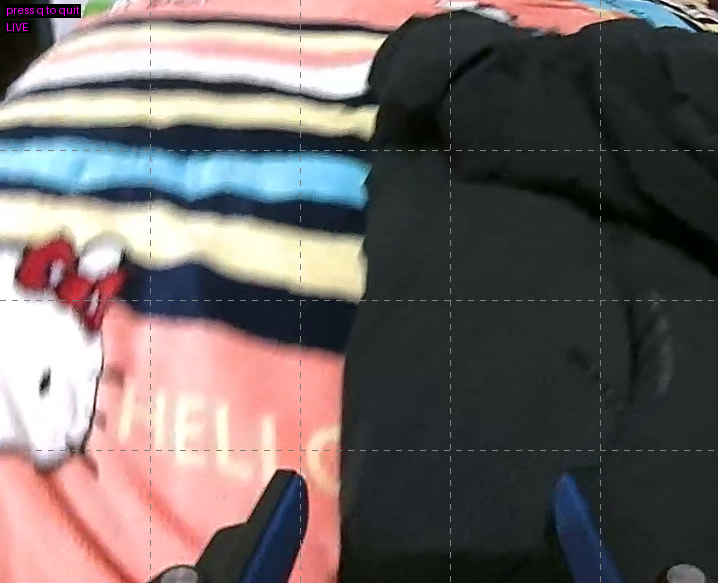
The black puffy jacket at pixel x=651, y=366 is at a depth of 0.176 metres.
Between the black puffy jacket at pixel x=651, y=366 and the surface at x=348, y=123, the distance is 0.280 metres.
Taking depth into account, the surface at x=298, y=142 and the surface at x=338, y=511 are 0.257 metres apart.
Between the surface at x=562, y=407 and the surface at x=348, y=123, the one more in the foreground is the surface at x=562, y=407.
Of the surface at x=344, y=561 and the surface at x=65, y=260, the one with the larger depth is the surface at x=65, y=260.
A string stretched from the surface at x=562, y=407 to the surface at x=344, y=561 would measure 0.092 metres.
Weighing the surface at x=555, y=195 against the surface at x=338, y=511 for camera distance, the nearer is the surface at x=338, y=511.
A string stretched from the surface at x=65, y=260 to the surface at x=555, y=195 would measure 0.270 metres.
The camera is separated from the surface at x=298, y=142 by 0.350 metres.
